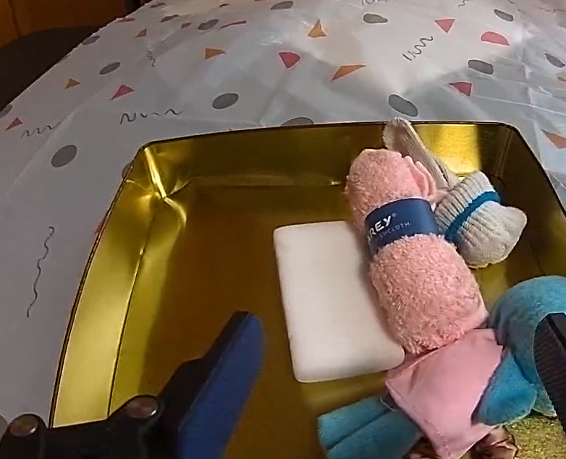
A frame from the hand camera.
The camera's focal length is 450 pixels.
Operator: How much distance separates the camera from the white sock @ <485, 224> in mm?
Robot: 240 mm
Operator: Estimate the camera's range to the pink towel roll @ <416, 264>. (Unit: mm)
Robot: 215 mm
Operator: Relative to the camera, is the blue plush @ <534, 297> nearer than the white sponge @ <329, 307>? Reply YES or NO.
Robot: YES
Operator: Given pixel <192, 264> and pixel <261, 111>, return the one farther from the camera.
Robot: pixel <261, 111>
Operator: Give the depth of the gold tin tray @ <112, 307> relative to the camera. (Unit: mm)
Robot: 264 mm
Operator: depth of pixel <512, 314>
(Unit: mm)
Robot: 185 mm
